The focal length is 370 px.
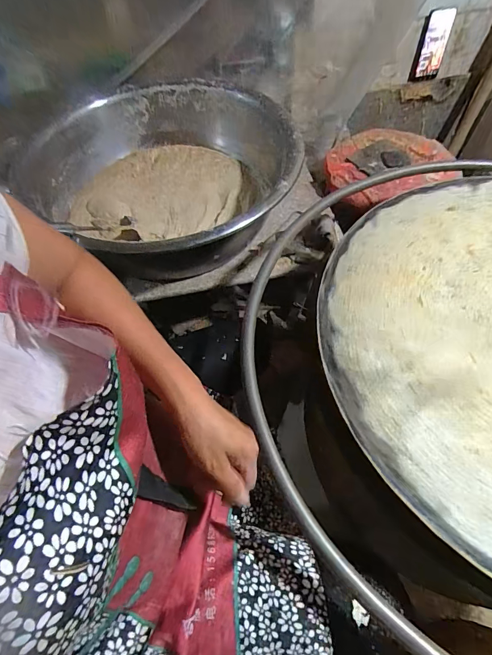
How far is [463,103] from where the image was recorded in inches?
45.34

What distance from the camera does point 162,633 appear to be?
14.88 inches

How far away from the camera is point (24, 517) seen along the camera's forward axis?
0.680 feet

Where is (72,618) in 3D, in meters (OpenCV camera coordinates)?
(-0.099, 0.167, 0.213)

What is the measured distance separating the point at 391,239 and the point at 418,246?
0.136ft

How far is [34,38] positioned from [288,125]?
25.58 inches

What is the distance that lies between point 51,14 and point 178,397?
1.047 metres

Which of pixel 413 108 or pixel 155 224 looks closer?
pixel 155 224

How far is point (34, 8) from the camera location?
0.870m

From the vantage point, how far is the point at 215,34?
0.990m

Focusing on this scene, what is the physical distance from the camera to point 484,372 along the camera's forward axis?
45.2cm

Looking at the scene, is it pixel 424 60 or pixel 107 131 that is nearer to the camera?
pixel 107 131

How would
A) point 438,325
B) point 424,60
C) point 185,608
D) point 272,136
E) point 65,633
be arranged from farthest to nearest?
1. point 424,60
2. point 272,136
3. point 438,325
4. point 185,608
5. point 65,633

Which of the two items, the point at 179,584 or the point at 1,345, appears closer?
the point at 1,345

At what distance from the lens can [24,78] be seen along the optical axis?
0.954m

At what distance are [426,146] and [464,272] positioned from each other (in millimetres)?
580

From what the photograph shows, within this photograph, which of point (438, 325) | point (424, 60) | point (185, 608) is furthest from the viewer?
point (424, 60)

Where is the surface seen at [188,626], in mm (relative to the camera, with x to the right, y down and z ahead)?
(-59, 304, 377)

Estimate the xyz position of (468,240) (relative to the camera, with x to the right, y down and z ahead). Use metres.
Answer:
(0.340, -0.132, 0.568)

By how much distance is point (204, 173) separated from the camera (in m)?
0.980

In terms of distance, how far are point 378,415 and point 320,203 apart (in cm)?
39.8

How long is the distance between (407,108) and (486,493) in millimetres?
1159

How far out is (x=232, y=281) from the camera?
2.744 feet
